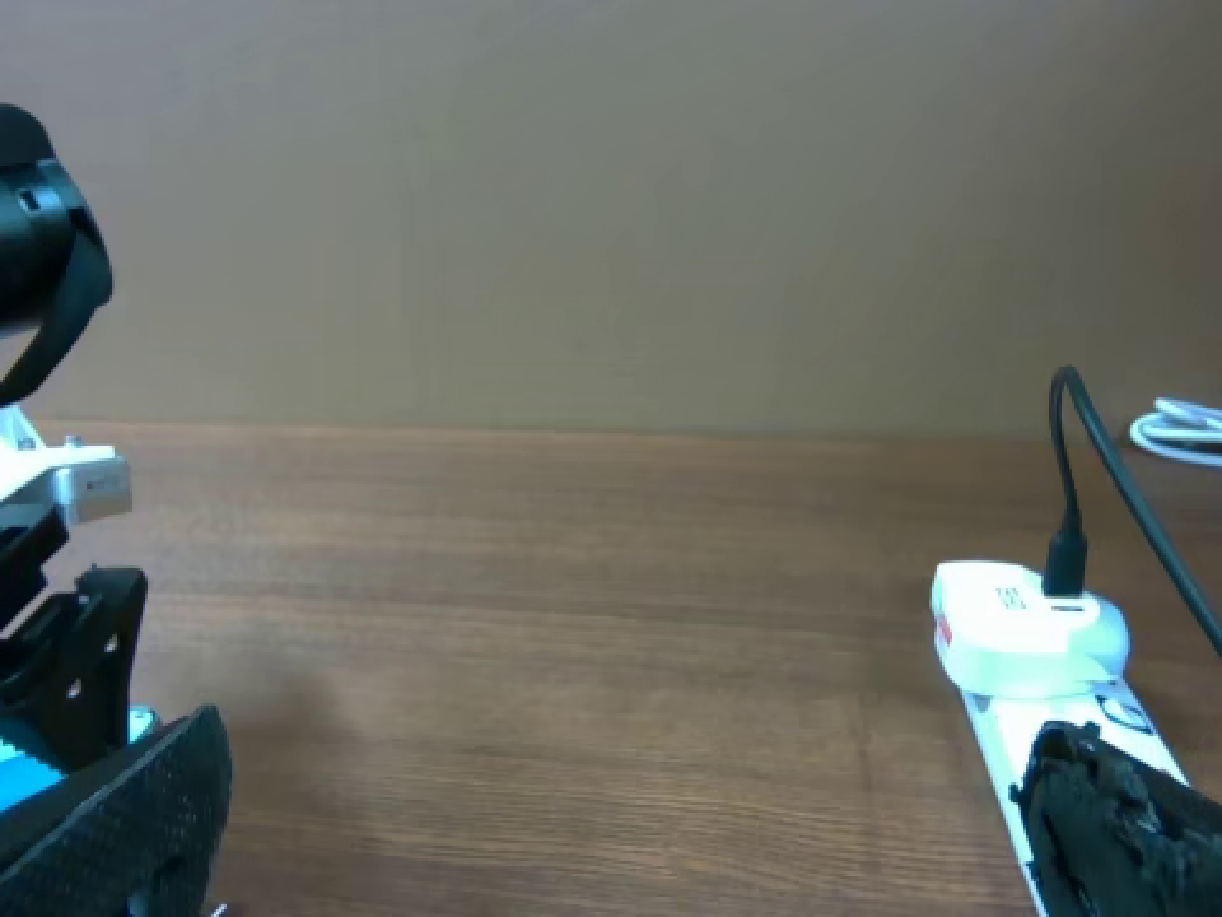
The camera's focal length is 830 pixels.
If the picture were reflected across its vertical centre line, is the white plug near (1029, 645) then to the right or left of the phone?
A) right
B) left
B)
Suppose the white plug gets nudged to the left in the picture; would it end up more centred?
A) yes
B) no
A)
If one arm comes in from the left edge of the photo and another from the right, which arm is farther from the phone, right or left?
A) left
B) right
B)
